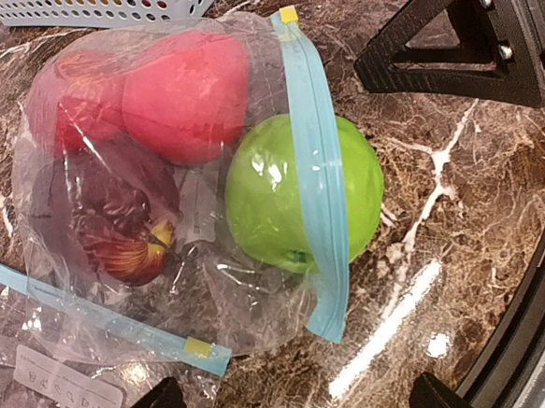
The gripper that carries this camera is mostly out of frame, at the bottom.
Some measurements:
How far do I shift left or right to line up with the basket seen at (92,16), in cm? 18.2 left
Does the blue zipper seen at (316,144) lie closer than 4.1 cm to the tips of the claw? No
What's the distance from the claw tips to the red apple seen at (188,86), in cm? 13.8
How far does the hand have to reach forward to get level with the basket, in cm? 20.1
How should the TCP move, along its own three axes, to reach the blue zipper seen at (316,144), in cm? 0.5 right, then 7.1 up, then 3.2 forward
